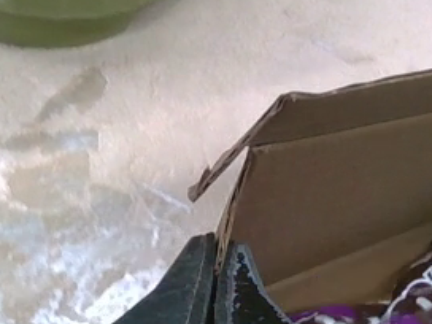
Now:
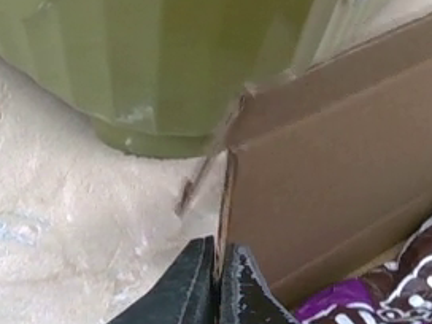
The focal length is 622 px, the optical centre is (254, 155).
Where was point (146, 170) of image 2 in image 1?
[5, 57]
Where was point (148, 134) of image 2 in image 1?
[4, 12]
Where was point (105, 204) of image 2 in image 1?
out of view
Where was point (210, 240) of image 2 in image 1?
on the gripper
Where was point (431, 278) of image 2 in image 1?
moved
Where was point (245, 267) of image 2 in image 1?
on the gripper
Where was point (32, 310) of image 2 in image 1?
out of view
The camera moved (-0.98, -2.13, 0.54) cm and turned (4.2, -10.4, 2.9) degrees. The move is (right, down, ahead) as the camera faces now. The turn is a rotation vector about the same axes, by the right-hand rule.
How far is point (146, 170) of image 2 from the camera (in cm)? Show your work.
In image 1: (5, 57)
Lens distortion: small
With the camera's turn undone = (5, 57) rotated by (-4.2, 10.4, -2.9) degrees = (127, 116)
Disparity in y = 116 − 170 = -54 px
Pixels from centre = 116 − 155 = -39 px
Depth = (focal length × move down − pixels from centre × move ahead) / disparity = (622 × (-2.13) − (-39) × 0.54) / (-54) = (-1324.86 − (-21.06)) / (-54) = -1303.8 / (-54) = 24.1 cm
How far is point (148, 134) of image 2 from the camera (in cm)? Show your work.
In image 1: (4, 12)
Lens distortion: small
With the camera's turn undone = (4, 12) rotated by (-4.2, 10.4, -2.9) degrees = (125, 75)
Disparity in y = 75 − 134 = -59 px
Pixels from centre = 75 − 155 = -80 px
Depth = (focal length × move down − pixels from centre × move ahead) / disparity = (622 × (-2.13) − (-80) × 0.54) / (-59) = (-1324.86 − (-43.2)) / (-59) = -1281.66 / (-59) = 21.7 cm
